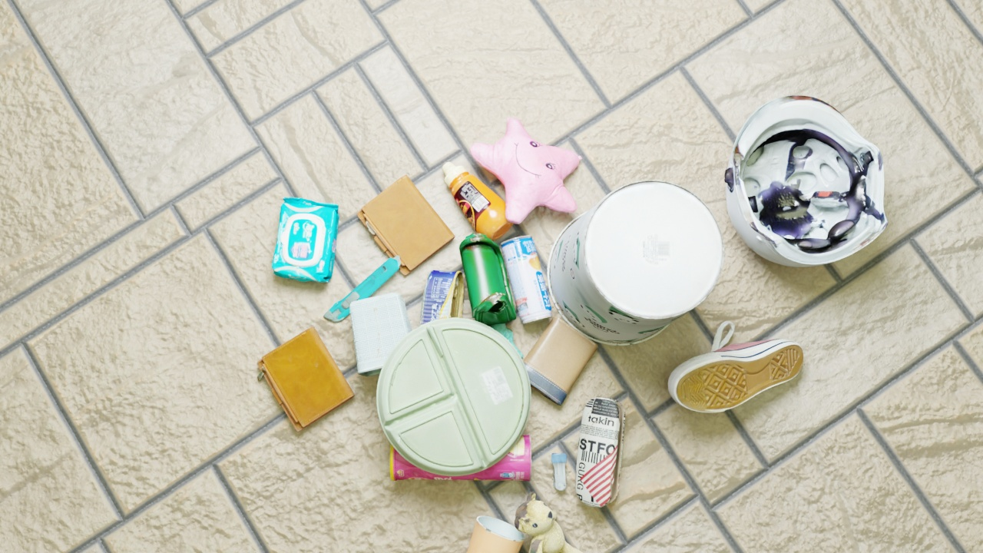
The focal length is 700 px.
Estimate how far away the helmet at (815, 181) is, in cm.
108.9
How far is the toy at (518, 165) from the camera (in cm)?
113.0
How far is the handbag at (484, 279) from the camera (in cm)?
107.9
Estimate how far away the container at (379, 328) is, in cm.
108.8
